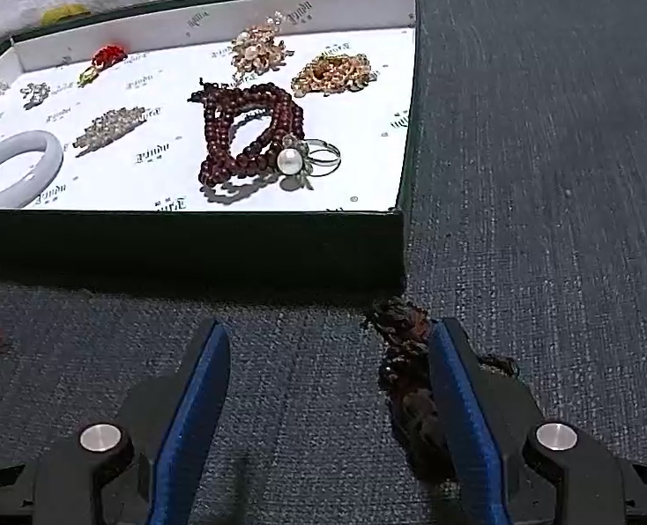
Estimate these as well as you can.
<question>Identify the one closer to the camera: pixel (x=366, y=237) or pixel (x=301, y=168).</question>
<answer>pixel (x=366, y=237)</answer>
<question>Identify the one closer to the camera: pixel (x=538, y=119) or pixel (x=236, y=365).</question>
<answer>pixel (x=236, y=365)</answer>
<question>Identify the one closer to the camera: pixel (x=500, y=516) or pixel (x=224, y=18).</question>
<answer>pixel (x=500, y=516)</answer>
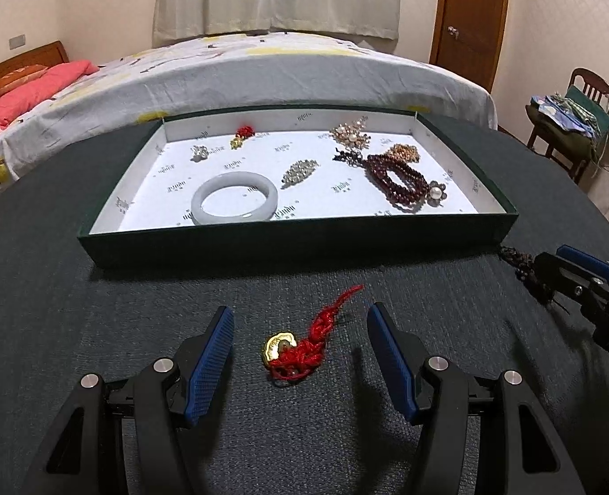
<question>Identify the one closer to the camera: pixel (x=254, y=196) or pixel (x=279, y=297).</question>
<answer>pixel (x=279, y=297)</answer>
<question>Identify the one closer to the camera: pixel (x=210, y=449) or pixel (x=268, y=51).</question>
<answer>pixel (x=210, y=449)</answer>
<question>Identify the one closer to the camera: pixel (x=373, y=316) or pixel (x=441, y=331).</question>
<answer>pixel (x=373, y=316)</answer>
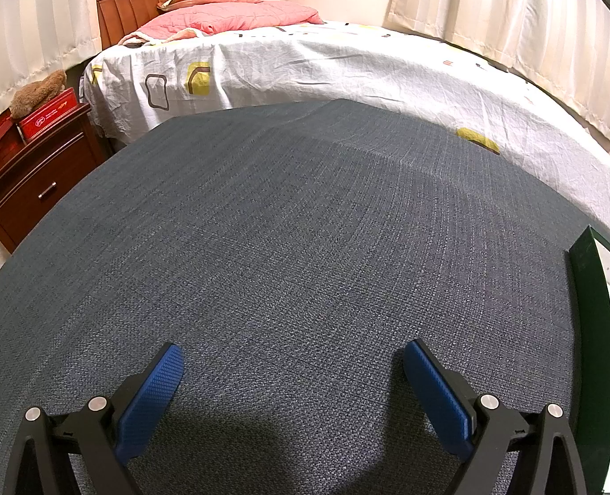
<question>Identify the one closer to the camera: pixel (x=409, y=405) or pixel (x=278, y=237).</question>
<answer>pixel (x=409, y=405)</answer>
<question>Identify the one closer to the camera: pixel (x=185, y=319) or pixel (x=244, y=152).</question>
<answer>pixel (x=185, y=319)</answer>
<question>Identify the one closer to the camera: pixel (x=273, y=284) or pixel (x=173, y=371).</question>
<answer>pixel (x=173, y=371)</answer>
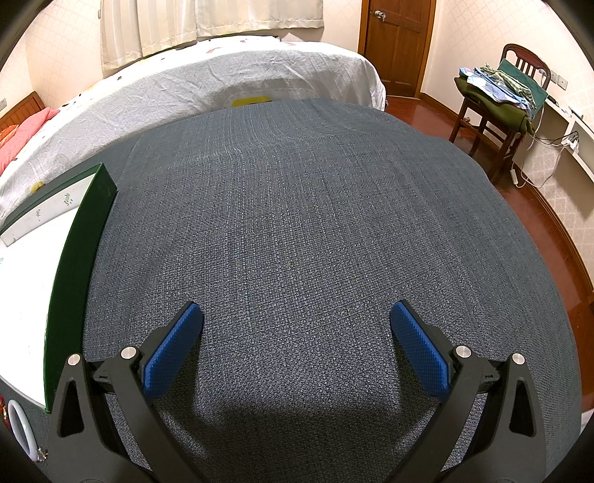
<question>Identify the one closer to the camera: pixel (x=105, y=302) or pixel (x=383, y=174).</question>
<answer>pixel (x=105, y=302)</answer>
<question>Identify the one closer to the camera: pixel (x=384, y=423) or pixel (x=478, y=263).</question>
<answer>pixel (x=384, y=423)</answer>
<question>Identify the one closer to the camera: pixel (x=450, y=295) or pixel (x=120, y=150).</question>
<answer>pixel (x=450, y=295)</answer>
